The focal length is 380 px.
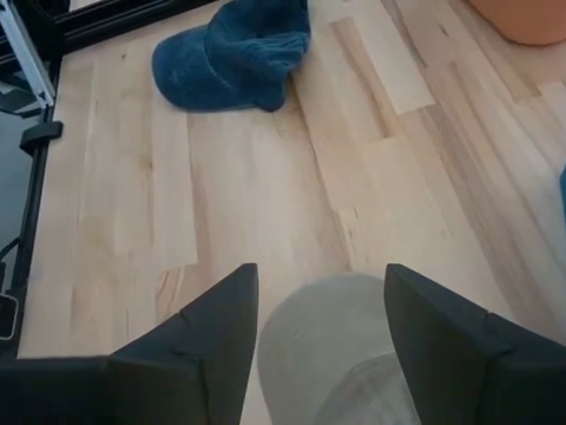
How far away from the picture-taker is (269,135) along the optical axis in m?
0.428

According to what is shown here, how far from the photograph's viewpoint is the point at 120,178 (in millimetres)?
451

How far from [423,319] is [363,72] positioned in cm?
40.6

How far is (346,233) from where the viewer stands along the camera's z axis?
0.353 metres

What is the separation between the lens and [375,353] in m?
0.262

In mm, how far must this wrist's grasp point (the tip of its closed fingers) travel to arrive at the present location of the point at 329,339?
182

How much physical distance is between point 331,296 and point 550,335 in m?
0.164

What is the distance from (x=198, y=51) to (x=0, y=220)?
1.611 metres

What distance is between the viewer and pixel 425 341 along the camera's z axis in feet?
0.266

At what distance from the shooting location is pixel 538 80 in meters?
0.379

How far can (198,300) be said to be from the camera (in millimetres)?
80

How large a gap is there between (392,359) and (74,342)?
0.296 metres

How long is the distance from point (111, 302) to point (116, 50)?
39.4 centimetres

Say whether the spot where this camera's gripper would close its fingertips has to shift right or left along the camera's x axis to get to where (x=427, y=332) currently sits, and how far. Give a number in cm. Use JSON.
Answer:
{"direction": "right", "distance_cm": 1.8}

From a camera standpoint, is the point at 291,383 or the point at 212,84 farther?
the point at 212,84

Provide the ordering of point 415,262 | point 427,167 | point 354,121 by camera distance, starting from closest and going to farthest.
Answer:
point 415,262 → point 427,167 → point 354,121

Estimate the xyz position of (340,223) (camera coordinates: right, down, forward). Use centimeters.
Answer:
(5.4, 1.1, 35.9)

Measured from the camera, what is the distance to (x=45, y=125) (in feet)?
1.694

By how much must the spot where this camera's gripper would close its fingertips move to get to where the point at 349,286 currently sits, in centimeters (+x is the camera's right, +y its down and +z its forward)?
(4.0, 3.9, 19.3)

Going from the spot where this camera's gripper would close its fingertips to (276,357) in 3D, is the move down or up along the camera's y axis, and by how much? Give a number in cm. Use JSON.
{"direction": "down", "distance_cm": 10.0}

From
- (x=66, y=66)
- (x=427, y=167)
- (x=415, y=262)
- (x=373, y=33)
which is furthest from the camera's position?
(x=66, y=66)

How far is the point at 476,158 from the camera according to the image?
1.168 ft

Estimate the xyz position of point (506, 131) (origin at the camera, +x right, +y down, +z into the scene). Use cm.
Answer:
(21.5, -7.8, 36.1)

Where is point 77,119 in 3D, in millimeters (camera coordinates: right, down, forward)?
(-278, -125, 520)

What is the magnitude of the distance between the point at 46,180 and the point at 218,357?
508 millimetres

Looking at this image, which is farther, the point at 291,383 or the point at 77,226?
the point at 77,226

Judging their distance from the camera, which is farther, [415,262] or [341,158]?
[341,158]
